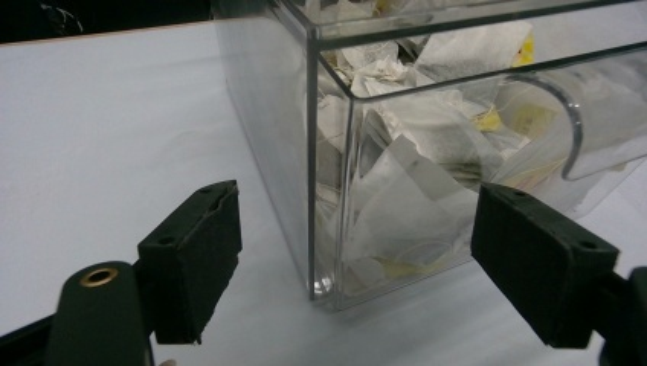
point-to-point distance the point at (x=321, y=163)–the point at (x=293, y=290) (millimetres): 82
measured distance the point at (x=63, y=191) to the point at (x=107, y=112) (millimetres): 74
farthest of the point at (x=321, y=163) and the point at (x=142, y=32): point at (x=142, y=32)
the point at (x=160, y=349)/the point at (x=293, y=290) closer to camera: point at (x=160, y=349)
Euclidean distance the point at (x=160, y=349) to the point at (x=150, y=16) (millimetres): 1749
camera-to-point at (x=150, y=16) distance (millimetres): 1480
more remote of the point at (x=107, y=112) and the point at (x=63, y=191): point at (x=107, y=112)
